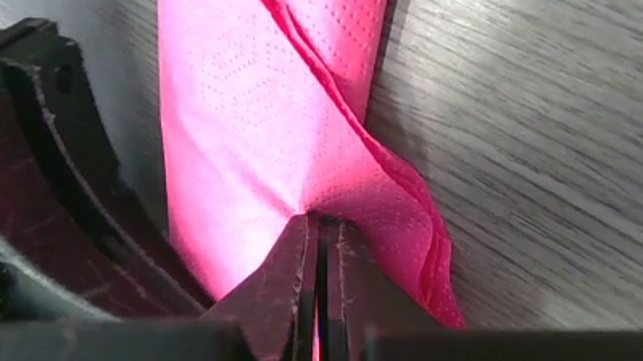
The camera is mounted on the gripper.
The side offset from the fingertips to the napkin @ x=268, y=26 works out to 1.1 cm left.
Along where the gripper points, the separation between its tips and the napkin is 1.6 cm.
